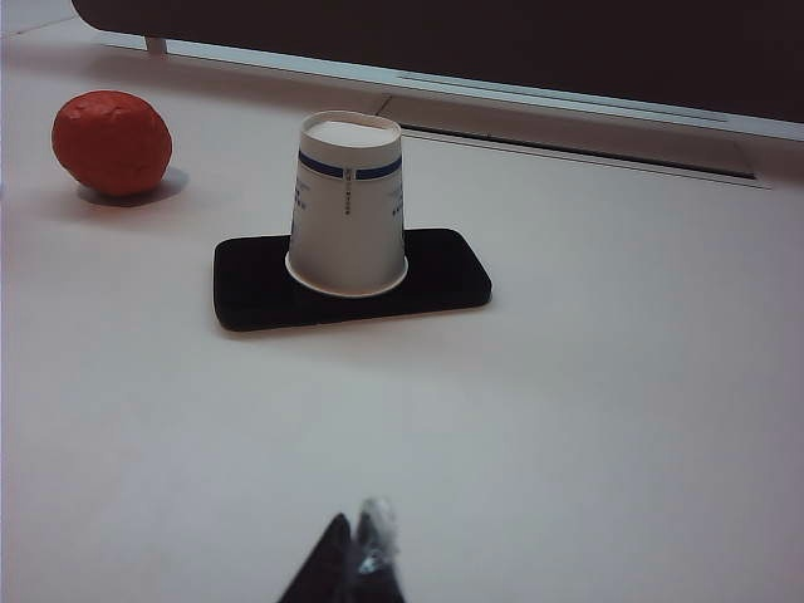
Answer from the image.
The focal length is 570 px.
Distance, please: fingertips to the red-orange ball. Measure in millimetres. Number only.
=> 372
